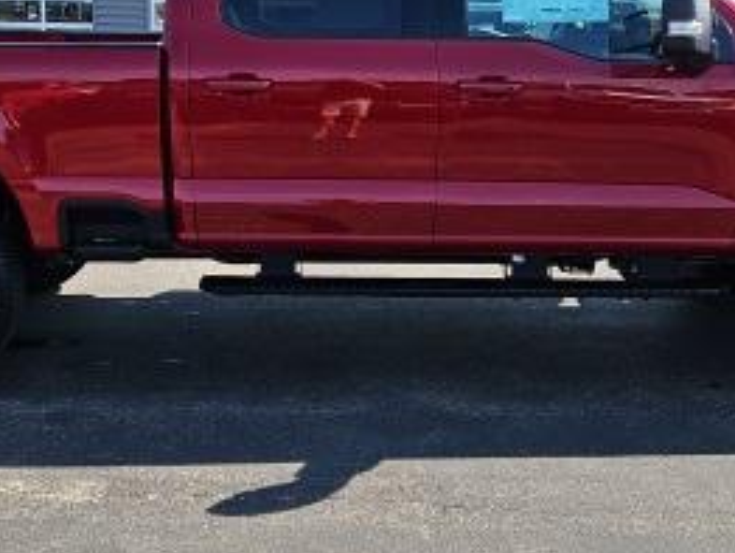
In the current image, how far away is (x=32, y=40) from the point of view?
5.75 m

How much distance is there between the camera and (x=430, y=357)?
249 inches

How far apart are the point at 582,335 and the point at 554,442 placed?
5.28 ft

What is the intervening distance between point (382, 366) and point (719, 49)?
201 centimetres

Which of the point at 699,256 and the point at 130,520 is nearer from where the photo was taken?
the point at 130,520

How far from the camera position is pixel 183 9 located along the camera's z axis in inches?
218

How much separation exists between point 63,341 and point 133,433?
142 centimetres

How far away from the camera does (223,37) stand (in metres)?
5.50

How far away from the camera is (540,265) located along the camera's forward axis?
576cm

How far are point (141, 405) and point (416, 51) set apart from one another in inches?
71.6

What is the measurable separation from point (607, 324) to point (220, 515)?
305 centimetres

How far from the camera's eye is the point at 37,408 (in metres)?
5.55

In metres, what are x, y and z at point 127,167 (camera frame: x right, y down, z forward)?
(-0.99, -0.45, 5.58)

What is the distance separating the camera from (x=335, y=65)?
5460mm

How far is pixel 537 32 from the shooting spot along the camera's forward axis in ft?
18.2

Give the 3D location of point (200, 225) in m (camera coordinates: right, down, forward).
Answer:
(-0.69, -0.21, 5.66)

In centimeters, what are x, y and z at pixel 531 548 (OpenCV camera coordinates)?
(50, 83, 429)

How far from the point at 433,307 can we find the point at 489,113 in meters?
1.98

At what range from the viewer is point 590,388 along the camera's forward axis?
19.3 feet

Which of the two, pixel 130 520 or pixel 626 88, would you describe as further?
pixel 626 88
